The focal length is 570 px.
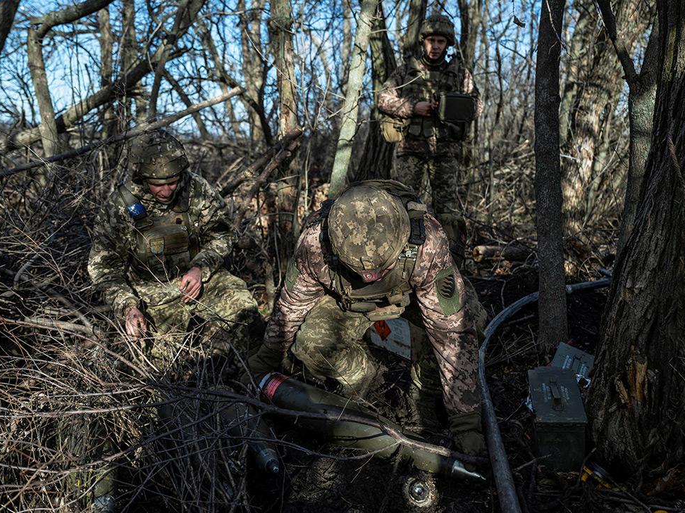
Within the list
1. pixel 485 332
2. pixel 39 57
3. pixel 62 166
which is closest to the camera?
pixel 485 332

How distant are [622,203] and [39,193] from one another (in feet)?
21.3

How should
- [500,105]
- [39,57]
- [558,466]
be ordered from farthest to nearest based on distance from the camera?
[500,105]
[39,57]
[558,466]

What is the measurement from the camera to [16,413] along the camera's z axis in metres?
2.64

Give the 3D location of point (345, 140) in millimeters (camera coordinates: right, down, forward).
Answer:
(27, -959, 4673)

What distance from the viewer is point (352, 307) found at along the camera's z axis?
10.7 ft

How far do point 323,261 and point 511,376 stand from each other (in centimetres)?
163

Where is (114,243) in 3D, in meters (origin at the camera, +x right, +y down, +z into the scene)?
(-1.71, -0.10, 4.30)

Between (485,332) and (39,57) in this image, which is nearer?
(485,332)

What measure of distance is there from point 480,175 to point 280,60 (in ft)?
13.9

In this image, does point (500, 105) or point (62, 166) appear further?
point (500, 105)

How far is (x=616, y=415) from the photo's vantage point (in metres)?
2.71

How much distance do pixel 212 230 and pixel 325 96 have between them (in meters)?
1.40

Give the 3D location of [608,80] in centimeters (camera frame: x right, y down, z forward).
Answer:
(297, -197, 626)

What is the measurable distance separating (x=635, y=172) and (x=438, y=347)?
5.14 feet

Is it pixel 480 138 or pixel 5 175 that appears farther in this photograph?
pixel 480 138

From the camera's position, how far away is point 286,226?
5475 mm

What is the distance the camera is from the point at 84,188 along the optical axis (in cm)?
498

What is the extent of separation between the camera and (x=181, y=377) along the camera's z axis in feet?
11.3

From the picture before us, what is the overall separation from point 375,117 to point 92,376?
4.79 metres

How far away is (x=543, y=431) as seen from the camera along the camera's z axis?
2.75 metres

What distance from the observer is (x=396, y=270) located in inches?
118

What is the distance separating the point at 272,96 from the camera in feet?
22.7
